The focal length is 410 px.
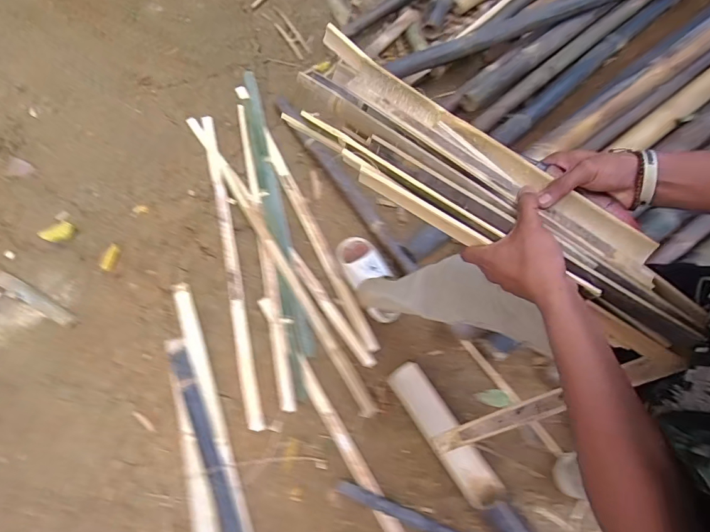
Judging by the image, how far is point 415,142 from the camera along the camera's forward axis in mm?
471

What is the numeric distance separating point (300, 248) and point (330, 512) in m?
0.776

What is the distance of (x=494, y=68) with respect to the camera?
1.361 m

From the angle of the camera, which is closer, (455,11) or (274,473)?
(274,473)

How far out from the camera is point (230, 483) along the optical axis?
1.138 meters

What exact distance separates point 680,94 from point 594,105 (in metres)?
0.308

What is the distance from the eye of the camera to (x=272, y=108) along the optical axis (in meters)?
1.491

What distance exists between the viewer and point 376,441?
1179mm

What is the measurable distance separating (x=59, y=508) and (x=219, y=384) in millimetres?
525

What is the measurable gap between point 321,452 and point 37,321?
0.952m

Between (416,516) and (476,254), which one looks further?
(416,516)

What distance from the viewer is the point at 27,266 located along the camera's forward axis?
1317 millimetres

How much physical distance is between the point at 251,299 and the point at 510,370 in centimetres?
81.0

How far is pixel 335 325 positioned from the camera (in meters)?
1.234

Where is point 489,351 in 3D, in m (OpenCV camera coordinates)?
(0.394, 0.250, 1.191)

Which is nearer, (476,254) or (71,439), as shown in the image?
(476,254)

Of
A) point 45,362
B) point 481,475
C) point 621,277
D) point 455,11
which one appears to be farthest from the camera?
point 455,11

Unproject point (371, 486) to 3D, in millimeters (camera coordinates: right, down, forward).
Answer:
(46, 623, 1152)

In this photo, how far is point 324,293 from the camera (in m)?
1.262

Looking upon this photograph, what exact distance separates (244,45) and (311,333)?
1142 millimetres

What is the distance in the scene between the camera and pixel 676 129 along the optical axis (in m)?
1.301

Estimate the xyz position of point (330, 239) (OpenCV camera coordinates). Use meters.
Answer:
(-0.077, -0.084, 1.303)

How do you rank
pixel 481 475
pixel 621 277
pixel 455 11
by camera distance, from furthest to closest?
pixel 455 11, pixel 481 475, pixel 621 277
